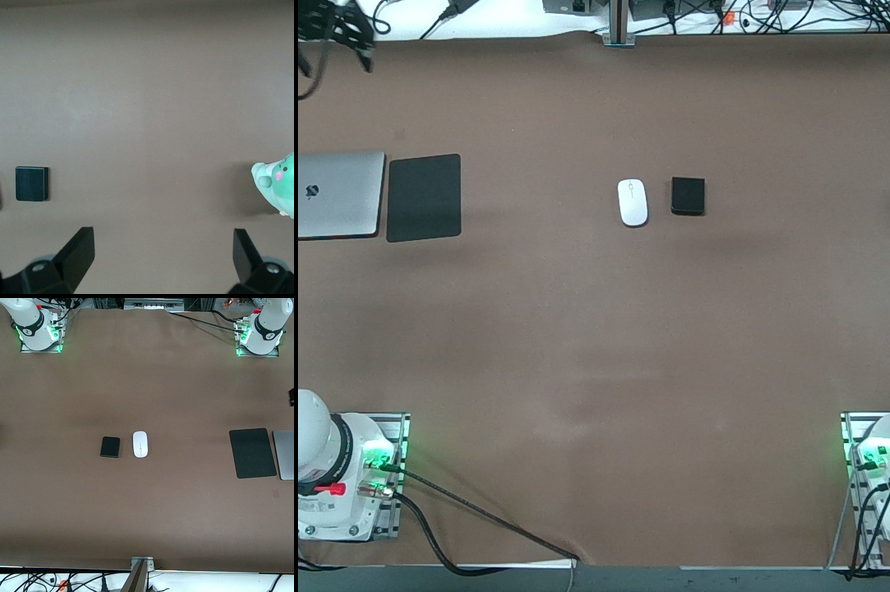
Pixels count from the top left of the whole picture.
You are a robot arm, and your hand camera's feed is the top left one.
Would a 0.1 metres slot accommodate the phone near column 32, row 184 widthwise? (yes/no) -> Yes.
